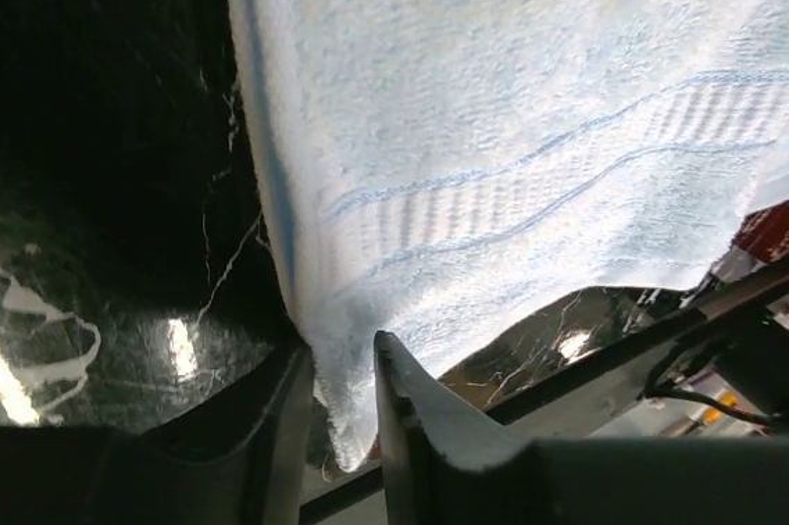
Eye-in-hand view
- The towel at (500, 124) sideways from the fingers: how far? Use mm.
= 36 to the right
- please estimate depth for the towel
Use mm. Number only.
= 121
